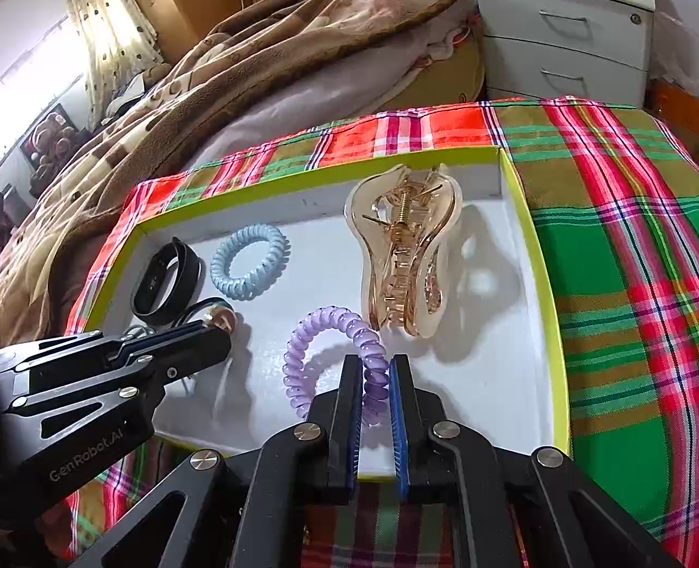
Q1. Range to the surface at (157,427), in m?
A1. In this image, the depth of the surface at (157,427) is roughly 0.158 m.

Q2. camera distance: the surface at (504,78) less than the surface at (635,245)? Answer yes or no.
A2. no

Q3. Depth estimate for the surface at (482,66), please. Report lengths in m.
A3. From where the picture was taken, the surface at (482,66) is about 0.628 m away.

